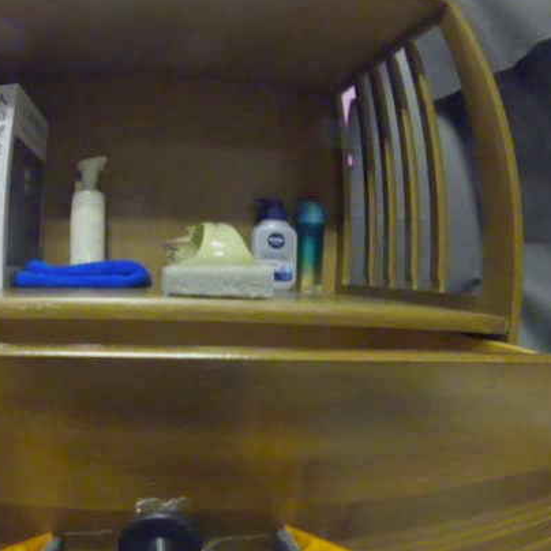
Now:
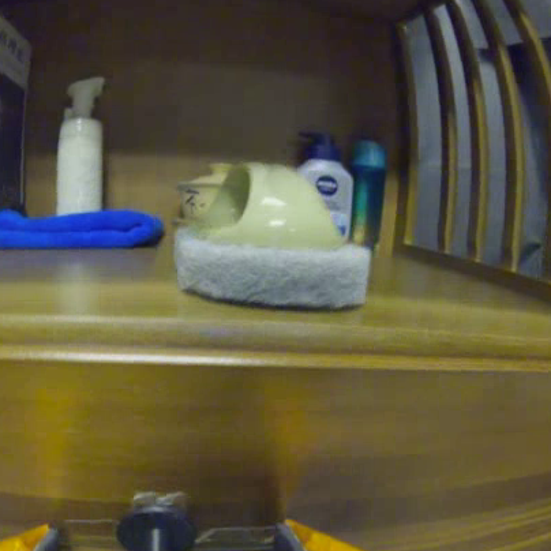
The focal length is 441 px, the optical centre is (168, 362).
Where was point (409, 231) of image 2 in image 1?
[346, 273]
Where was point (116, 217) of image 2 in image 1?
[118, 265]
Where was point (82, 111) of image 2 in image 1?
[89, 184]
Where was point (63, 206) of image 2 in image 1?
[76, 259]
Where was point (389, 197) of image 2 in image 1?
[328, 247]
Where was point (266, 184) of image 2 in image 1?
[213, 237]
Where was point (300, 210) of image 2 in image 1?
[231, 250]
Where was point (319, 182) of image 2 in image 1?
[270, 238]
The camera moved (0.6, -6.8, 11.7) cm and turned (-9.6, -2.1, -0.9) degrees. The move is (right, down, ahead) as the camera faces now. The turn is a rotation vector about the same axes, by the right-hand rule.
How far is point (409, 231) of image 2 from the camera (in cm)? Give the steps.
In image 1: (346, 273)
Lens distortion: too large to triangulate
Depth ≈ 41.4 cm
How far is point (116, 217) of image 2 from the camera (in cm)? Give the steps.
In image 1: (118, 265)
Lens distortion: too large to triangulate
Depth ≈ 31.1 cm
